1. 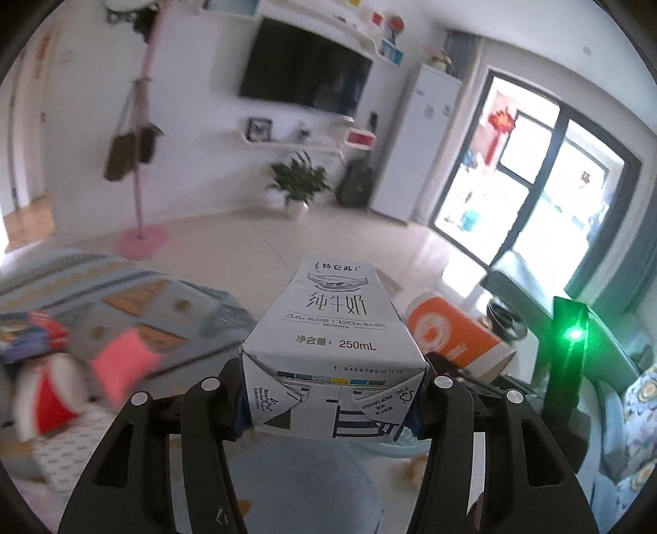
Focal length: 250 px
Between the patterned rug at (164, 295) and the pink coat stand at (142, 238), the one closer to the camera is the patterned rug.
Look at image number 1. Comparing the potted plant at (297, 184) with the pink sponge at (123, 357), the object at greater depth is the potted plant.
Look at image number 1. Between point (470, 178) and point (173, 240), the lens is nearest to point (173, 240).
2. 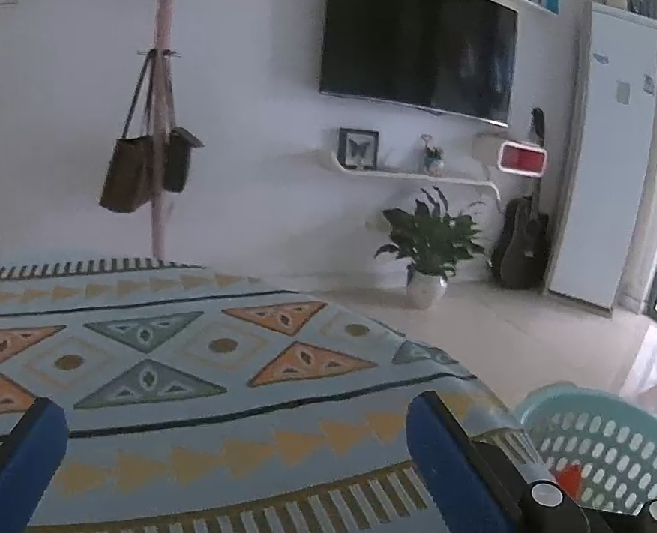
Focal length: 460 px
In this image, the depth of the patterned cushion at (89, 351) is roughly 0.27 m.
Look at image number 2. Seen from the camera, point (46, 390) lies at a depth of 0.23 m.
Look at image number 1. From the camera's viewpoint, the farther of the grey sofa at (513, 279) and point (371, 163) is point (371, 163).
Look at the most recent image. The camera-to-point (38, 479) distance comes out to 0.07 m.
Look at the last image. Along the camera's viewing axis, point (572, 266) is 2.42 m out.
